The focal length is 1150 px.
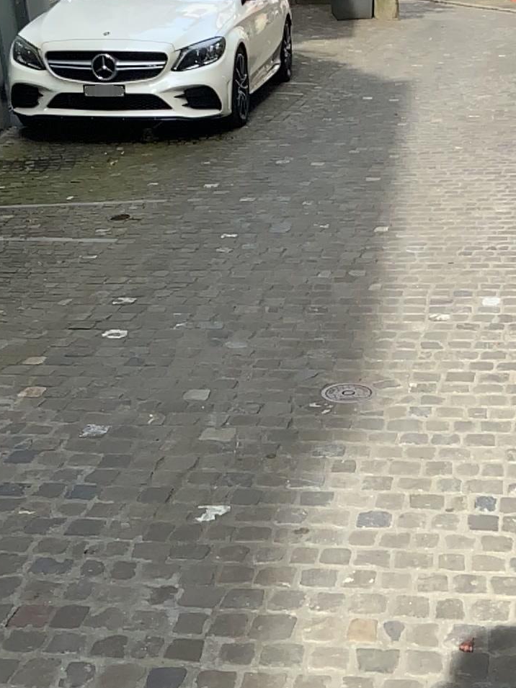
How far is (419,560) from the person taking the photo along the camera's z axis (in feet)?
9.43

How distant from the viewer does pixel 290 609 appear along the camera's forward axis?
271cm

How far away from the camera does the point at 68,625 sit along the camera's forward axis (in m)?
2.71

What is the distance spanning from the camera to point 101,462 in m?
3.50

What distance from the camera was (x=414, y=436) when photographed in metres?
3.54

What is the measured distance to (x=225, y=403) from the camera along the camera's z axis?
3867mm
